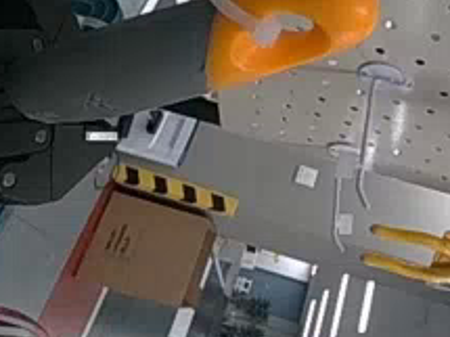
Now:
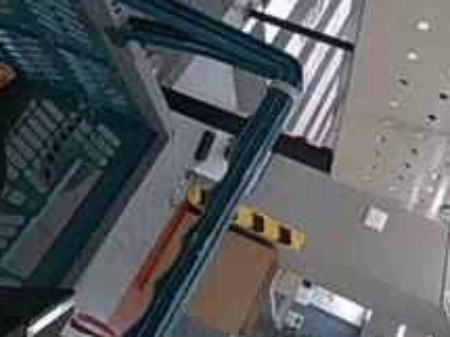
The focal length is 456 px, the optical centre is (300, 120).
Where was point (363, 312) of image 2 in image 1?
[308, 268]
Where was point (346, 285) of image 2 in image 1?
[287, 244]
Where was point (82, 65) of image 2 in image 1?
out of view
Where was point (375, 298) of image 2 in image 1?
[314, 251]
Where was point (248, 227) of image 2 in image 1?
[179, 199]
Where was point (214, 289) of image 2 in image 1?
[152, 266]
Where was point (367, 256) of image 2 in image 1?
[302, 212]
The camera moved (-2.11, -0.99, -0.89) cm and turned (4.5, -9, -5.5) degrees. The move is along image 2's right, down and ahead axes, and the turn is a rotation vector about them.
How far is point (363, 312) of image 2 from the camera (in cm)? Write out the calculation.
In image 1: (308, 268)
Lens distortion: small
Corrected for the turn = (308, 268) rotated by (-4.5, 9, 5.5) degrees = (365, 315)
Parallax in y = 315 − 312 = 3 px, too small to triangulate
Depth ≈ 373.9 cm
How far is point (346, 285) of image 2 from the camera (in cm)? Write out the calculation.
In image 1: (287, 244)
Lens distortion: small
Corrected for the turn = (287, 244) rotated by (-4.5, 9, 5.5) degrees = (345, 286)
Parallax in x = 345 − 346 = -1 px, too small to triangulate
Depth ≈ 314.6 cm
